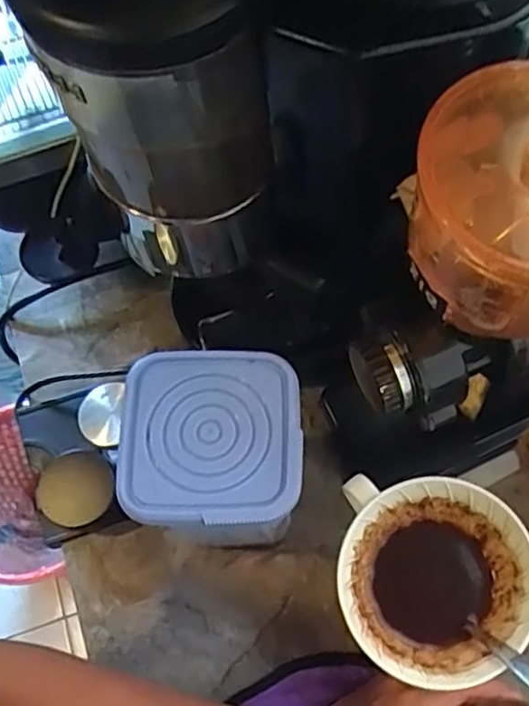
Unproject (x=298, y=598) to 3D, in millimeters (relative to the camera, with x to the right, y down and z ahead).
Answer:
(29, 202, 520)

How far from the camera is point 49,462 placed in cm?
58.2

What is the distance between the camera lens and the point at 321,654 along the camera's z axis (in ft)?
1.633

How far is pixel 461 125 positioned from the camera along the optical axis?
0.297 meters

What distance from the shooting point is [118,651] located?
51.6 cm

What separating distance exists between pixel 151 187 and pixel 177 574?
0.308 m

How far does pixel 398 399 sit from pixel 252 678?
10.44 inches

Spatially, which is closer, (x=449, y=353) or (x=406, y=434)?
(x=449, y=353)

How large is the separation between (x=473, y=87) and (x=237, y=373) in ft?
0.675

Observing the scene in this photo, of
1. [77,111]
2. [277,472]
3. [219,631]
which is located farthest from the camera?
[219,631]

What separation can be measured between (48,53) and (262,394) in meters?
0.201

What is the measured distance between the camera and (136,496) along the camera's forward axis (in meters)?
0.375

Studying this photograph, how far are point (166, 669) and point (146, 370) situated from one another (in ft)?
0.848

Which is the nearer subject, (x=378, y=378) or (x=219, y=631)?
(x=378, y=378)

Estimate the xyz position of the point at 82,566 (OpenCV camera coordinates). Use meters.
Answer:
(-0.149, 0.178, 0.546)

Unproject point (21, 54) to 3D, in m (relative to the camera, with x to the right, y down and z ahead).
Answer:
(-0.180, -0.222, 0.530)

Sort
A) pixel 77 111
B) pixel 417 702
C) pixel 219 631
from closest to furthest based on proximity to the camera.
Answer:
pixel 77 111 < pixel 417 702 < pixel 219 631

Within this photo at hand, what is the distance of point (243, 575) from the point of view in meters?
0.532

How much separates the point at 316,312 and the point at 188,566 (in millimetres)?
235

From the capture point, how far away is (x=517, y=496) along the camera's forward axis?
1.786ft

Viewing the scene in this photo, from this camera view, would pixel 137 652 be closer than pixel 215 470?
No

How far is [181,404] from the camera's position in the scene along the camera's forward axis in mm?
398

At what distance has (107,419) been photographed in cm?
50.9
